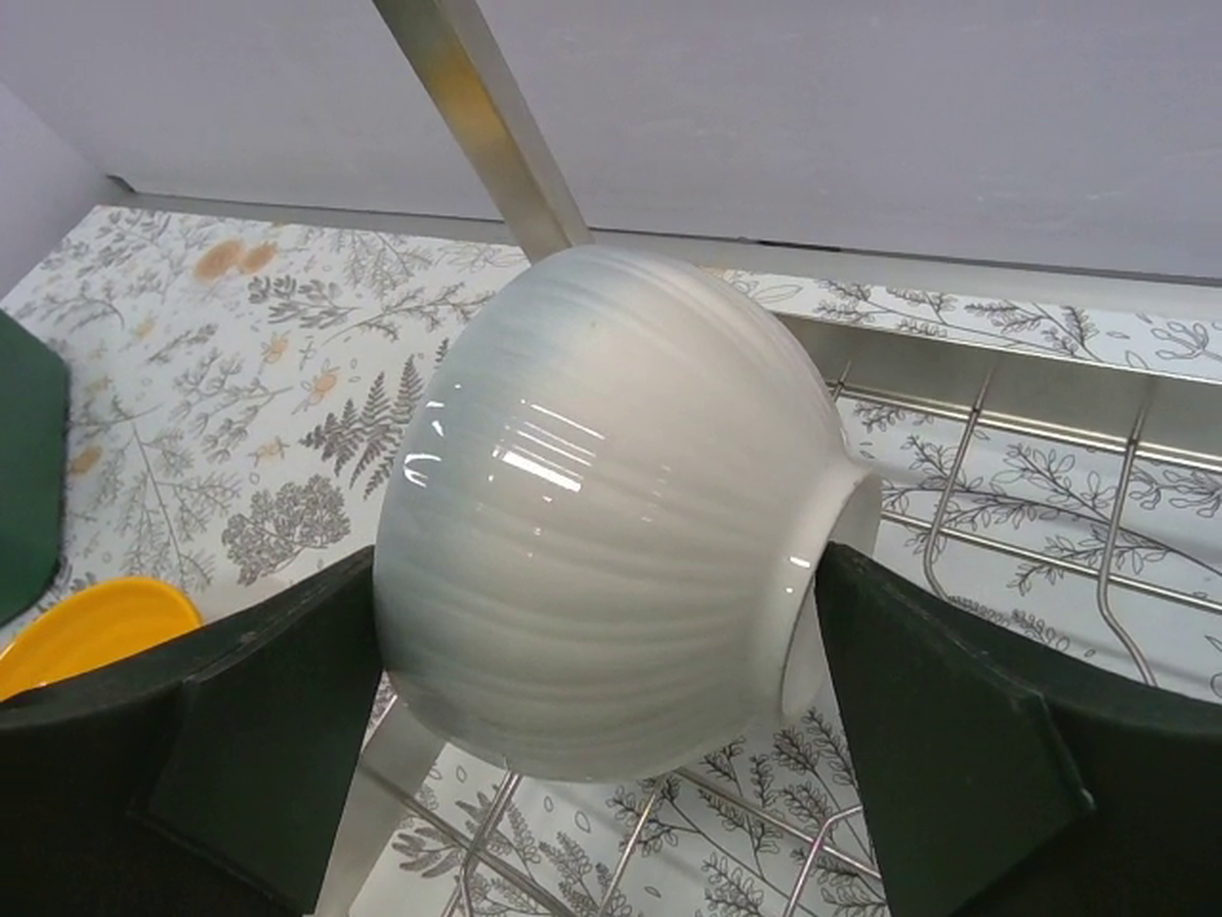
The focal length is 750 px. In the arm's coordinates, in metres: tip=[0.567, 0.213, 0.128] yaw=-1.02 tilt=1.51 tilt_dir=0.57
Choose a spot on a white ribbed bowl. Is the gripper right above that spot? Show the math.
White ribbed bowl: at (625, 482)
Where the gripper would land: (604, 563)
Error right in the picture: about 0.016 m
Error up in the picture: about -0.005 m, ignoring height (the point only appears above the landing spot because of the viewpoint)
Picture right, in the arm's axes = (cos(yaw), sin(yaw)) = (cos(-1.02), sin(-1.02)) = (0.523, -0.852)
Picture up, in the arm's axes = (-sin(yaw), cos(yaw)) = (0.852, 0.523)
Move = error right * picture right + error up * picture up = 0.016 * (0.523, -0.852) + (-0.005) * (0.852, 0.523) = (0.004, -0.016) m
Target = tip + move = (0.567, 0.213) + (0.004, -0.016) = (0.571, 0.197) m
Distance to move = sqrt(0.004^2 + (-0.016)^2) = 0.016 m
Lined up (within 0.02 m)? 0.016 < 0.02, so yes
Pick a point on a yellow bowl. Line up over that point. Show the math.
Yellow bowl: at (117, 619)
Where the gripper would land: (604, 563)
Error right in the picture: about -0.230 m
Error up in the picture: about 0.052 m, ignoring height (the point only appears below the landing spot because of the viewpoint)
Picture right, in the arm's axes = (cos(yaw), sin(yaw)) = (cos(-1.02), sin(-1.02)) = (0.523, -0.852)
Picture up, in the arm's axes = (-sin(yaw), cos(yaw)) = (0.852, 0.523)
Move = error right * picture right + error up * picture up = -0.230 * (0.523, -0.852) + 0.052 * (0.852, 0.523) = (-0.076, 0.223) m
Target = tip + move = (0.567, 0.213) + (-0.076, 0.223) = (0.491, 0.436) m
Distance to move = sqrt((-0.076)^2 + 0.223^2) = 0.236 m
Already lined up (within 0.02 m)? 0.236 >= 0.02, so no
